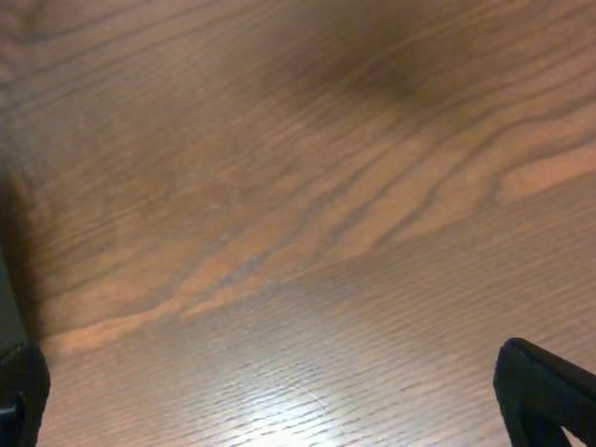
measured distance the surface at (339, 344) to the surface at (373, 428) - 5.6 centimetres.
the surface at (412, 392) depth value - 25.1 centimetres.
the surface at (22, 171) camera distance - 31.1 centimetres.
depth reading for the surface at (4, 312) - 28.3 centimetres.
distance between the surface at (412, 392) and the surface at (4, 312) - 28.8 centimetres.
